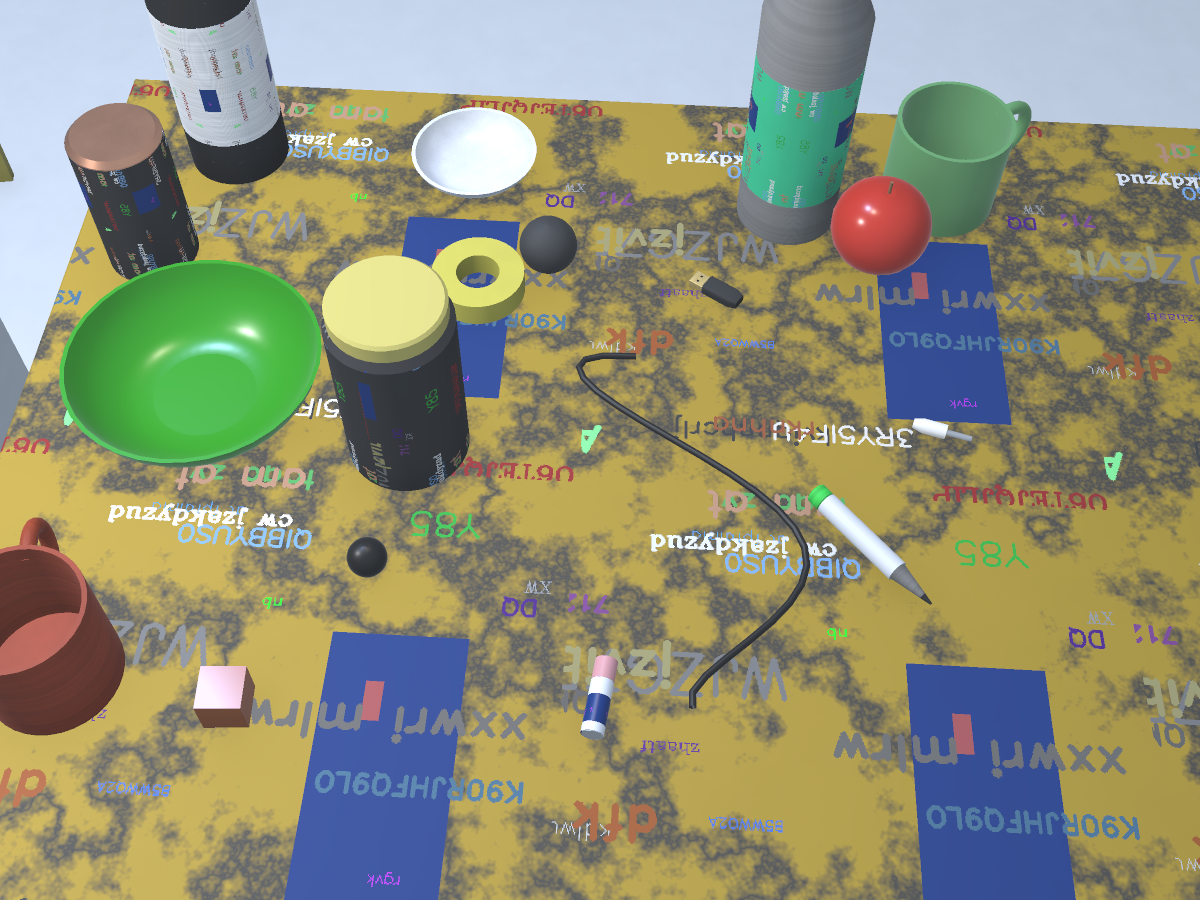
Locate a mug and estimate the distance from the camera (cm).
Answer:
(955,135), 110.9 cm

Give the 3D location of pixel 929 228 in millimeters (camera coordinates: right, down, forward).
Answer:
(239, -161, 1028)

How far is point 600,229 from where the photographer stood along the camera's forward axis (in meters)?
1.09

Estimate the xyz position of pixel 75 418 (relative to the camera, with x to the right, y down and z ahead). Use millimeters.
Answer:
(-342, -21, 923)

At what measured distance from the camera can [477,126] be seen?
1134 millimetres

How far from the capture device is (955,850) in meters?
0.81

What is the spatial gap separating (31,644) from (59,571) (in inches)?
2.61

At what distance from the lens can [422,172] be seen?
1089mm

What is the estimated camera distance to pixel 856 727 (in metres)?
0.85

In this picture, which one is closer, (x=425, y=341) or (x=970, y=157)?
(x=425, y=341)

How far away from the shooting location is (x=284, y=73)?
2237mm

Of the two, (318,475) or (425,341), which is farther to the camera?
(318,475)

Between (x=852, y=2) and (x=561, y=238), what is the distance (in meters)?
0.26

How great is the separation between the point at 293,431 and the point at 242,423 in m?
0.04

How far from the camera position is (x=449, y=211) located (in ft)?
3.60

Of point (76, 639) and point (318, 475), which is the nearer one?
point (76, 639)

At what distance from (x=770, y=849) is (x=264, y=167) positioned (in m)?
0.65

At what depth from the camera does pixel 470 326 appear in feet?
3.38
